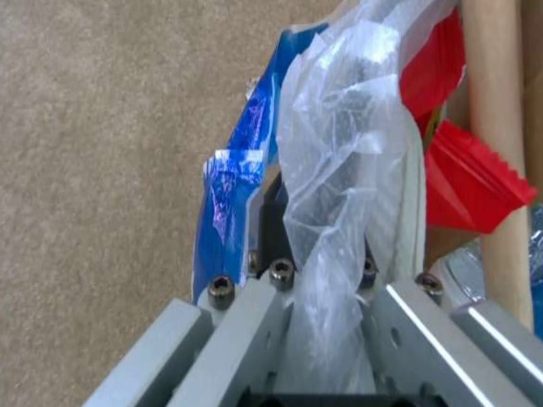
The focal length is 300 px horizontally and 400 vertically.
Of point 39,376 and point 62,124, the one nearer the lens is point 39,376.
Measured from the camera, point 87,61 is 421 mm away.
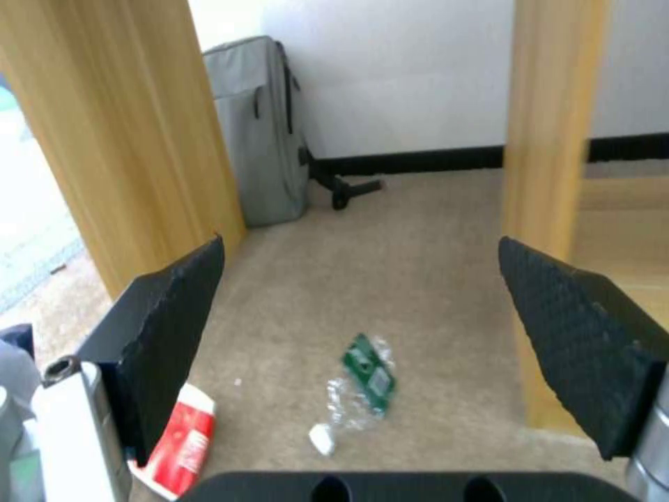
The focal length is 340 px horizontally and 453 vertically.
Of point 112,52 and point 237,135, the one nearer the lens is point 112,52.
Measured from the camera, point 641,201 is 570 mm away.
